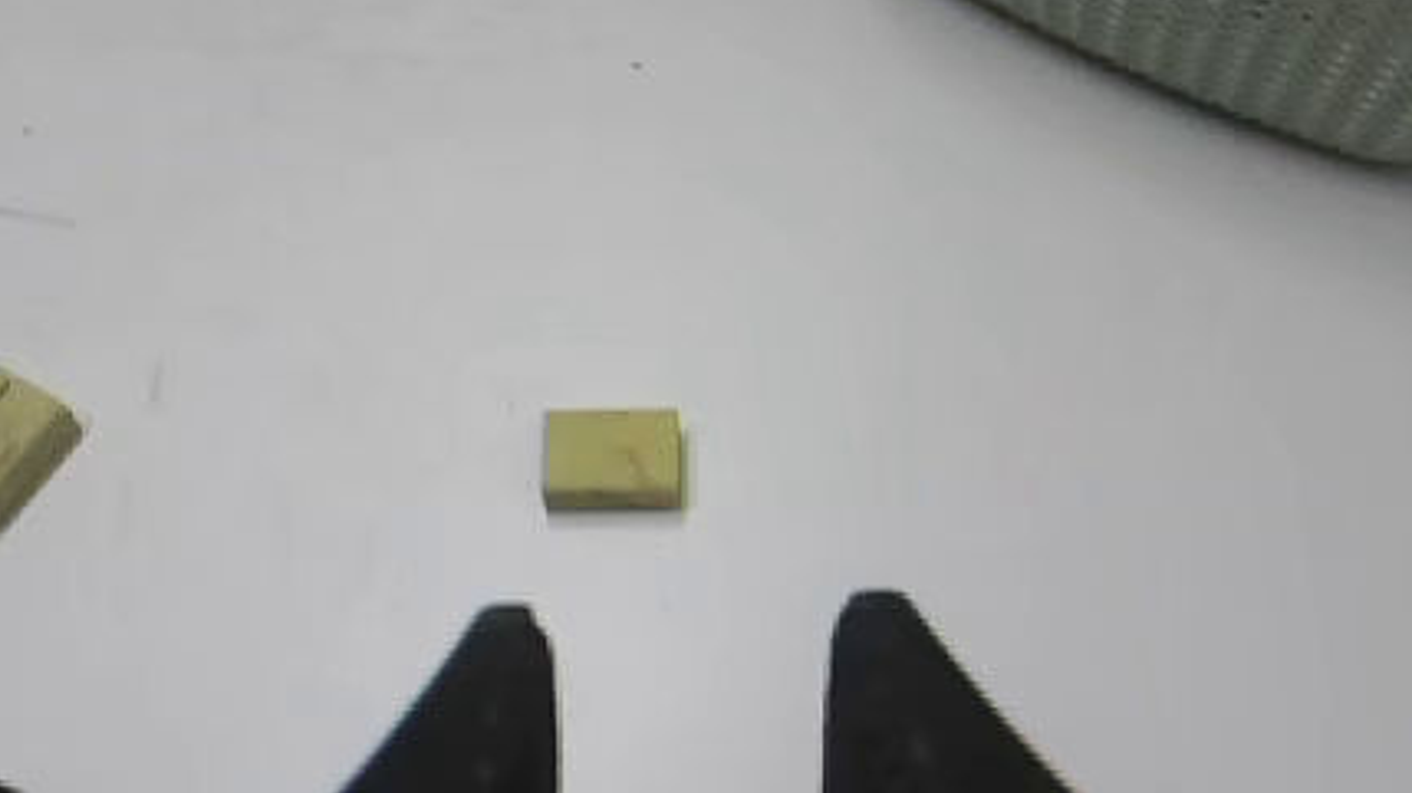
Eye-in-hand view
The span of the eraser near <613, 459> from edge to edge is 3.2 cm.
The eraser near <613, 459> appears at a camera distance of 35.4 cm.
